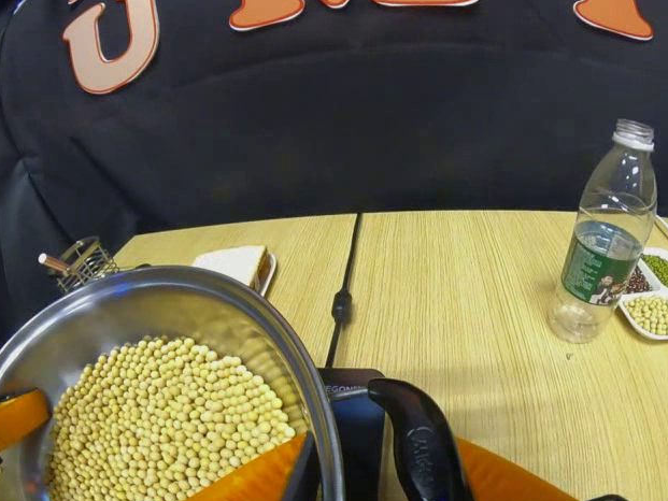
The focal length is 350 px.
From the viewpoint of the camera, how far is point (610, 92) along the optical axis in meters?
0.373

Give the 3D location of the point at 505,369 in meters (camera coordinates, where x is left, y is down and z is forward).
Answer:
(-0.149, 0.116, 0.259)

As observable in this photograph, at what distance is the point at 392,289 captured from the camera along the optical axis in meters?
0.380

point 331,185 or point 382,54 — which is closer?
point 382,54

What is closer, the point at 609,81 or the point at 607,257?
the point at 607,257

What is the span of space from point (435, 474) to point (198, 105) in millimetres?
619

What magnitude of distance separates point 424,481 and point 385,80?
522 mm

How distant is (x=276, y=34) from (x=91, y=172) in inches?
20.60

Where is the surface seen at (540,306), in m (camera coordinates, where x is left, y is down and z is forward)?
(-0.218, 0.063, 0.315)

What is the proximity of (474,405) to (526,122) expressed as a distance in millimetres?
483

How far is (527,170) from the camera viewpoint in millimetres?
506

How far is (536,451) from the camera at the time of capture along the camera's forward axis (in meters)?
0.183

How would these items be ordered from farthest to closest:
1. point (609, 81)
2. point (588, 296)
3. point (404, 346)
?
point (609, 81), point (404, 346), point (588, 296)

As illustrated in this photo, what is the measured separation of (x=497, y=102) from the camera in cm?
44.9

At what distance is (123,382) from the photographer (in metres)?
0.190

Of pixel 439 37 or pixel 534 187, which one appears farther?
pixel 534 187

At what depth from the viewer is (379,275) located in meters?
0.407

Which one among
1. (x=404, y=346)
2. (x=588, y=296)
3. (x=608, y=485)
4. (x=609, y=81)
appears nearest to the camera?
(x=608, y=485)

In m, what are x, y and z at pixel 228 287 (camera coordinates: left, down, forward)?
(0.054, 0.020, 0.169)

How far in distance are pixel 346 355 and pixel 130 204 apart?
0.636 m

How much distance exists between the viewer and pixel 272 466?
0.098 meters

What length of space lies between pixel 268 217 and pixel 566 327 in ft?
1.732

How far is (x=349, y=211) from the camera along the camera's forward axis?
0.609 m
